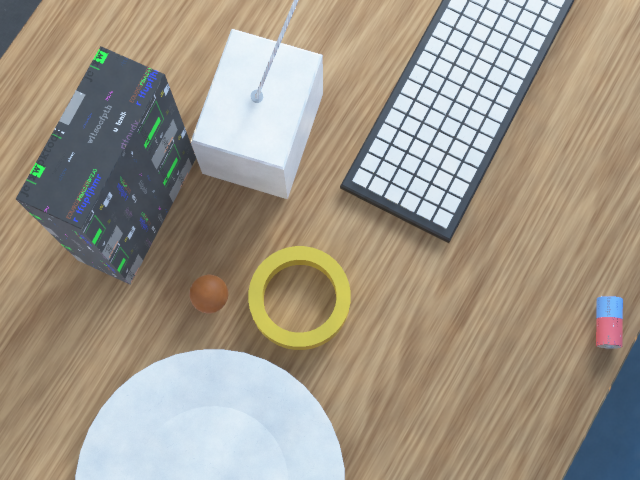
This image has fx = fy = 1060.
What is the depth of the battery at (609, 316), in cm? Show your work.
Real span ≈ 5.3 cm
Opposite edges: (609, 296), (609, 348)
Span in the image = 348 − 296 = 52 px
Distance from the camera = focal length × real span ÷ span in the image = 1060 × 5.3 ÷ 52 = 108.0 cm
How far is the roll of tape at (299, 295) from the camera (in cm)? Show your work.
Real span ≈ 10.7 cm
Opposite edges: (299, 246), (299, 349)
Span in the image = 349 − 246 = 103 px
Distance from the camera = focal length × real span ÷ span in the image = 1060 × 10.7 ÷ 103 = 110.1 cm
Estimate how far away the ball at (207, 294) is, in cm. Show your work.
Real span ≈ 3.8 cm
Opposite edges: (189, 294), (227, 294)
Span in the image = 227 − 189 = 38 px
Distance from the camera = focal length × real span ÷ span in the image = 1060 × 3.8 ÷ 38 = 106.0 cm
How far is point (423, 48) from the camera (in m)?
1.160
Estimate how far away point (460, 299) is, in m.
1.106
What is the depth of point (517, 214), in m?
1.128
